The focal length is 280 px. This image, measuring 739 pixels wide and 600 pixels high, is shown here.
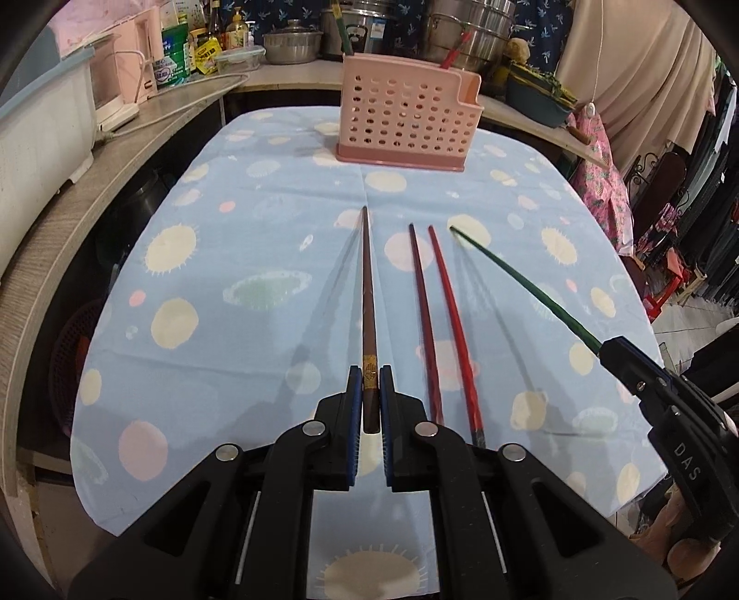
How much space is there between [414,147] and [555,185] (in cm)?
30.3

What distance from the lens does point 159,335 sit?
0.185m

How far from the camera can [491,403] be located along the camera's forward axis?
19.2 centimetres

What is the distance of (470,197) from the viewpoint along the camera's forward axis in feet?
1.091

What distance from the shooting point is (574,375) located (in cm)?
21.1

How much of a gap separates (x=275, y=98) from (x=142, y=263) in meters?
0.523

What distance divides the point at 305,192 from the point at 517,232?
254mm

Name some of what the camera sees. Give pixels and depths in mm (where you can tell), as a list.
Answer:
- brown chopstick [368,295]
- wooden counter [69,194]
- dark red chopstick [425,323]: 222 mm
- bright red chopstick [455,323]: 225 mm
- green chopstick [522,281]
- pink perforated utensil holder [407,115]: 293 mm

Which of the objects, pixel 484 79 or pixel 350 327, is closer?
pixel 350 327

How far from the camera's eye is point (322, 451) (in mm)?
71

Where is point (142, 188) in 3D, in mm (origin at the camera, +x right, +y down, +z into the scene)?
(-432, -210, 376)

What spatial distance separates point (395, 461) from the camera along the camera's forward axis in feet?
0.219

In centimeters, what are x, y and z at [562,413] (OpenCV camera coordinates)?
(16.6, 9.9, 18.9)

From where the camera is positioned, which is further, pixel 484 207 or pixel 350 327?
pixel 484 207

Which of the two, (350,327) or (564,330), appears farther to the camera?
(564,330)

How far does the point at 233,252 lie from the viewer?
24.0cm

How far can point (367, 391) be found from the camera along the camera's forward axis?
0.116 m

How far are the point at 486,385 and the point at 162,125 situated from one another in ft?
1.700
